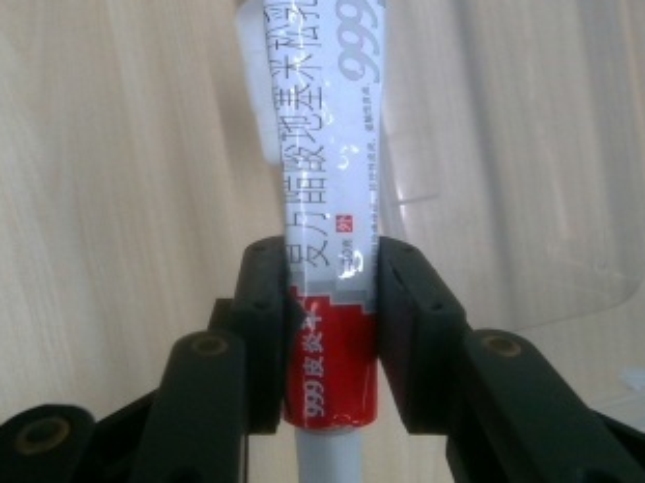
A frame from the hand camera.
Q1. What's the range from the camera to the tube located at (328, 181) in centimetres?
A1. 7.7

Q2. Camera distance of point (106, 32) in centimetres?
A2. 22.8

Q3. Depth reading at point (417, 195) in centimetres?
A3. 26.4

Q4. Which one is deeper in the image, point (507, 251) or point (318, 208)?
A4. point (507, 251)

